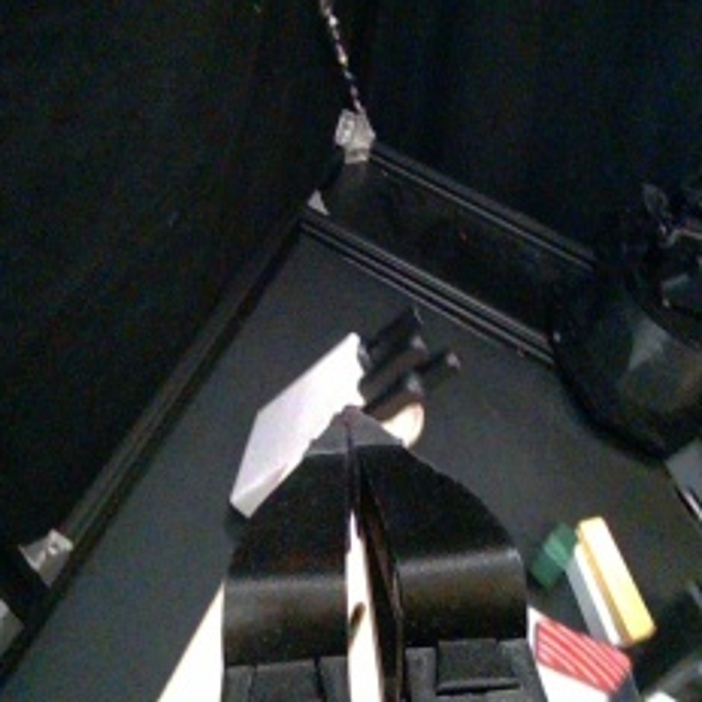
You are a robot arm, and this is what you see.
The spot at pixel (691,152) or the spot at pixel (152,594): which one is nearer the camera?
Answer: spot at pixel (152,594)
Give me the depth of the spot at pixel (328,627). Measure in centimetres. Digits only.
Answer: 7.0
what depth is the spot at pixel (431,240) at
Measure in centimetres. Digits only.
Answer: 62.4
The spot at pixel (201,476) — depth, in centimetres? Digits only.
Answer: 41.5
